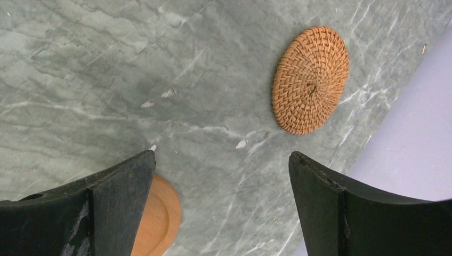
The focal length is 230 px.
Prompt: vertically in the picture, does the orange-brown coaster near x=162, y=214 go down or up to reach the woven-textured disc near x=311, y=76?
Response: up

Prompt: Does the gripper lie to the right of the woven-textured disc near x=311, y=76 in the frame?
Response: Nope.

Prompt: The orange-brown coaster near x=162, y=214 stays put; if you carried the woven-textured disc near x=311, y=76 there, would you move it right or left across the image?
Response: left

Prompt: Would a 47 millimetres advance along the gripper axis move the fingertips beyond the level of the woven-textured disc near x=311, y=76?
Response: Nope.

